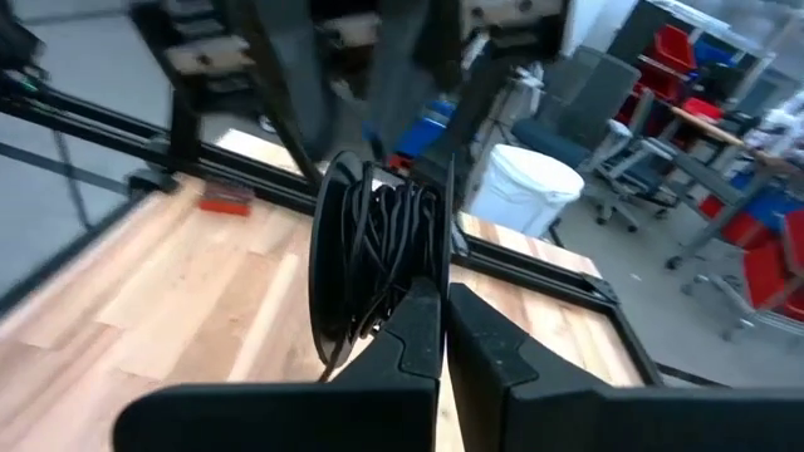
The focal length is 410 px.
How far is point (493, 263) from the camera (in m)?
0.66
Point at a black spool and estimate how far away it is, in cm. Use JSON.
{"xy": [381, 227], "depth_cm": 12.2}
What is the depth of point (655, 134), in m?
3.71
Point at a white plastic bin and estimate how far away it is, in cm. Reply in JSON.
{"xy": [532, 183], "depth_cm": 166.9}
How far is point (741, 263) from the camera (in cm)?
272.1
